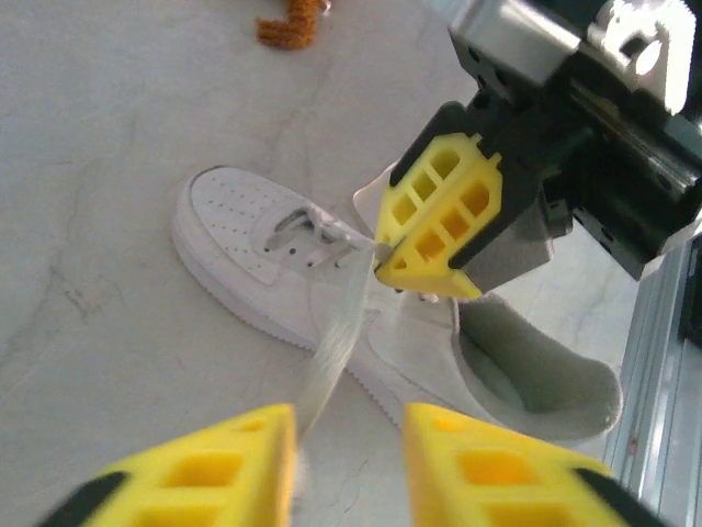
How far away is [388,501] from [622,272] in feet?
1.068

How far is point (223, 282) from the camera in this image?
0.269 m

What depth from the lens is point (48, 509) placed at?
0.216 metres

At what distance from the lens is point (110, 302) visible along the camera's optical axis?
0.272 m

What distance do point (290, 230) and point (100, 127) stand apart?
195 mm

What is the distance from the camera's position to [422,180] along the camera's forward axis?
16.1 cm

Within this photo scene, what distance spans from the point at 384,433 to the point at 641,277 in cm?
18.5

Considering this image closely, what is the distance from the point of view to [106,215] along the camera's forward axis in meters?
0.299

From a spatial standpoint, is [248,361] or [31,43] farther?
[31,43]

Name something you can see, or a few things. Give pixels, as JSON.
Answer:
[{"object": "thin white lace", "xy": [335, 340]}]

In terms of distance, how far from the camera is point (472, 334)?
26.7 cm

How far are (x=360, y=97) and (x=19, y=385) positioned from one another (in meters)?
0.367

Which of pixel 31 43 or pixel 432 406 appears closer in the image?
pixel 432 406

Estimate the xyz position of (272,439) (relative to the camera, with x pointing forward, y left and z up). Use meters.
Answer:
(0.074, 0.012, -0.030)

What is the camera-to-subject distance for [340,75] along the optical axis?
443 millimetres

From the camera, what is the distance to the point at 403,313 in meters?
0.219

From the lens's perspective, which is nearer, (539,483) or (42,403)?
(539,483)

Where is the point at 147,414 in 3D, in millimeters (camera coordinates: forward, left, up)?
(249, 115, -87)
